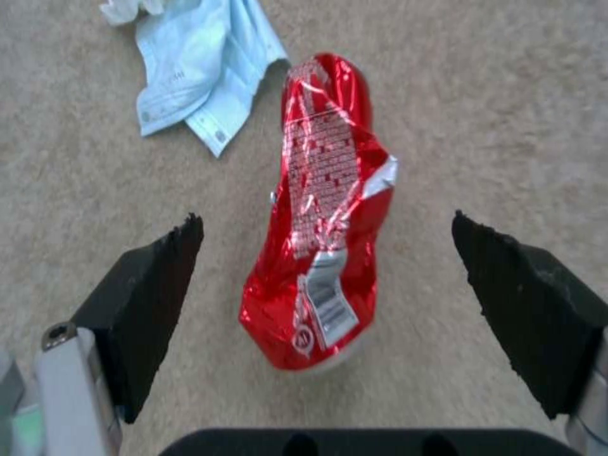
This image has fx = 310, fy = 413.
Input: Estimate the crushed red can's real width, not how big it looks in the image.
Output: 5.0 cm.
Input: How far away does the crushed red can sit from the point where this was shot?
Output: 13.5 cm.
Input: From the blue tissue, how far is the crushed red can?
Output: 13.0 cm.
